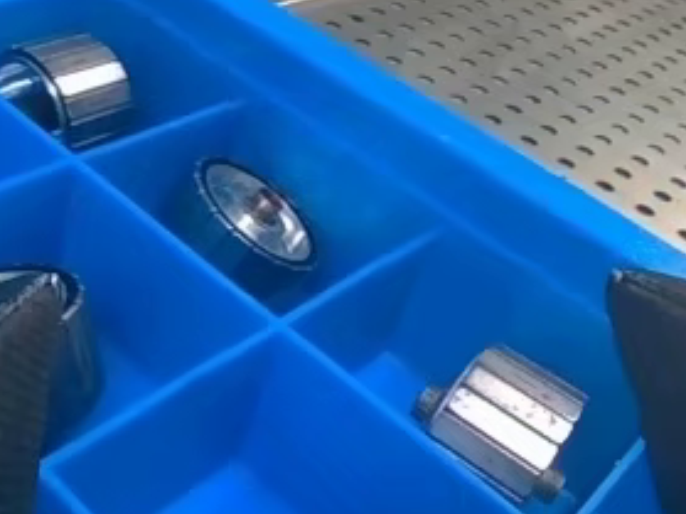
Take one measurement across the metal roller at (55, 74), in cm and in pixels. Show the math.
True size: about 3.1 cm
Edge pixels: (18, 47), (126, 124)
Apparent size = sqrt((126 - 18)^2 + (124 - 47)^2) = 133 px
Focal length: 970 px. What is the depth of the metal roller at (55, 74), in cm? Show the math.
Distance = focal length * true size / apparent size = 970 * 3.1 / 133 = 22.6 cm
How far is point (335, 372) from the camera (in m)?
0.164
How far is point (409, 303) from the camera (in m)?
0.210
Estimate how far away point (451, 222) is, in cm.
20.0
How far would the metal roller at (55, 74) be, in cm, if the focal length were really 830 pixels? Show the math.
Distance = focal length * true size / apparent size = 830 * 3.1 / 133 = 19.3 cm
